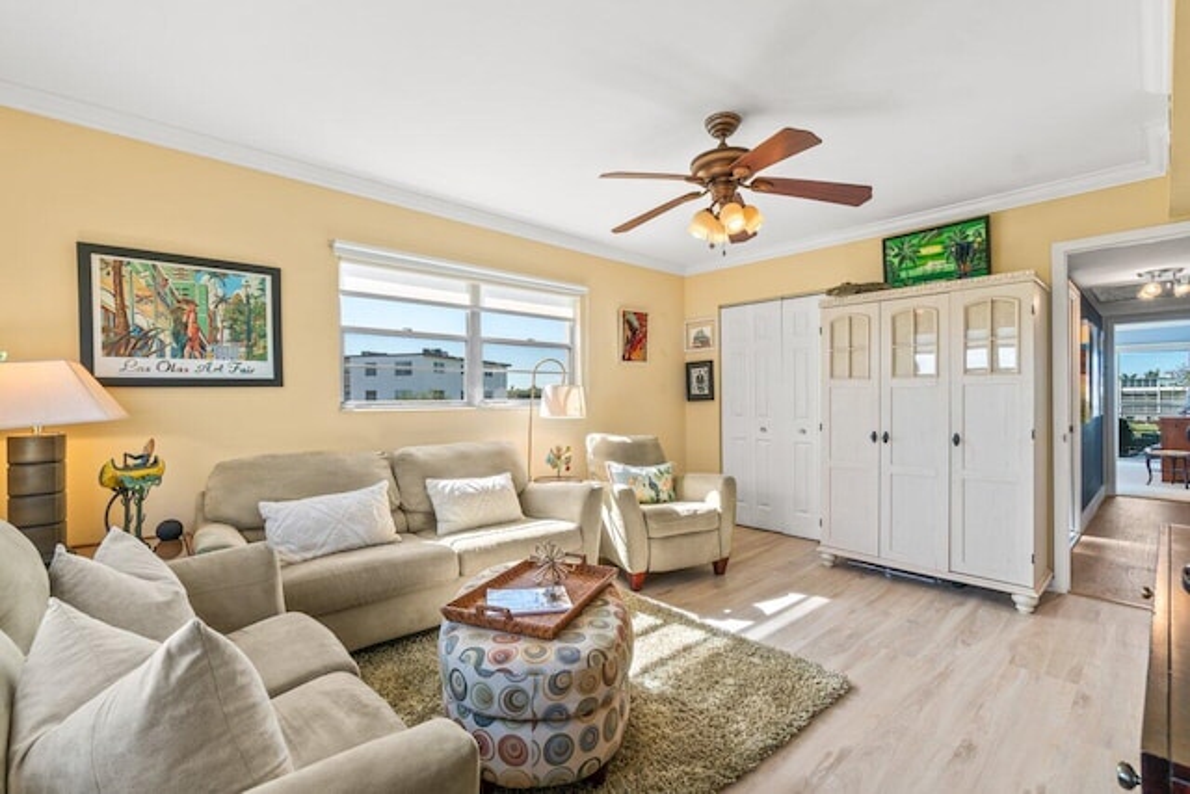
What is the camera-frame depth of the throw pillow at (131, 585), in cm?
133.2
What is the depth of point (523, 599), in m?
1.936
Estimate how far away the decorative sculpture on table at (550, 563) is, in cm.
221.3
